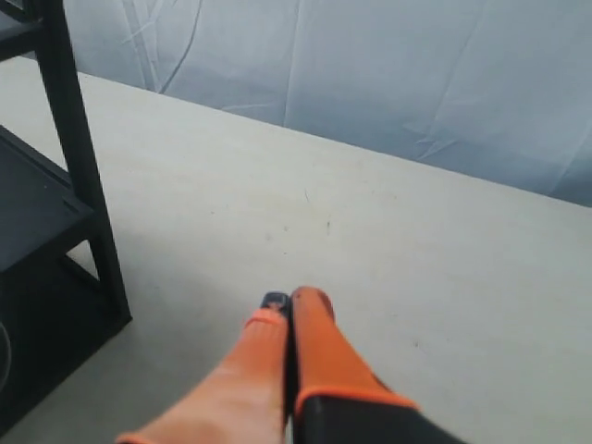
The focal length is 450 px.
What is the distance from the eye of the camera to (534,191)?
0.80 m

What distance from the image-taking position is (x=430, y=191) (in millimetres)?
697

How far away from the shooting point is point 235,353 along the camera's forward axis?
83 mm

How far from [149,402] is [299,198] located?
0.32 meters

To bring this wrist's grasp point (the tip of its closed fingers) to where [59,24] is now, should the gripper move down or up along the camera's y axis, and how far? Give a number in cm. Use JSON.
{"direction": "up", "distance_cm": 12.8}

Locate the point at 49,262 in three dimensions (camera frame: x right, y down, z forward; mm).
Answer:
(-170, 41, 319)

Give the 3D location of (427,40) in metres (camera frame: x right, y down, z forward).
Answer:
(0.196, -0.241, 0.676)

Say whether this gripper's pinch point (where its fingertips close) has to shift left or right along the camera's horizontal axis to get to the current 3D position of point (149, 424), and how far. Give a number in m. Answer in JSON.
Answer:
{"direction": "left", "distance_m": 0.132}

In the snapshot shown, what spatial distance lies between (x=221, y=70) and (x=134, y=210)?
0.34 metres

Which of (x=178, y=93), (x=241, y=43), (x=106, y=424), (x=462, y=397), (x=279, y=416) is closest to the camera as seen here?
(x=279, y=416)

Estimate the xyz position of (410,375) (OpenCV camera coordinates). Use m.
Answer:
(0.122, 0.181, 0.486)

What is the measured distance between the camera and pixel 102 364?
0.45 metres

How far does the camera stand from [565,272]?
0.62 m

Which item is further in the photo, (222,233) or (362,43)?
(362,43)

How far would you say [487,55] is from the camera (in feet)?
2.18

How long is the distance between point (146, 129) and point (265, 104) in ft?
0.74

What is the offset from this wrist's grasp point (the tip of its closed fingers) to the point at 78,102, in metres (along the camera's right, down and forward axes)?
(-0.133, -0.095, 0.164)

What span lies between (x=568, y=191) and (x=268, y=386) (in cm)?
85.1

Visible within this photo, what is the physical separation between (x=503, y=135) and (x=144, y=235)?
1.885 feet

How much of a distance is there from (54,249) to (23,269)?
0.077 feet

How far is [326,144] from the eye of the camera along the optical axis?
0.74 meters

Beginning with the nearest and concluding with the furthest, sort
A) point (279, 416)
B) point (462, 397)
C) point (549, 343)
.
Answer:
point (279, 416), point (462, 397), point (549, 343)

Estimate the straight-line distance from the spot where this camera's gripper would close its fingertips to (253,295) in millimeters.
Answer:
417

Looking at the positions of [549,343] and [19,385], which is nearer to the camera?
[19,385]

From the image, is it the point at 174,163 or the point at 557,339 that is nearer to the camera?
the point at 557,339

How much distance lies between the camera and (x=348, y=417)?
0.07 metres

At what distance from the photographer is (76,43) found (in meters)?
0.85
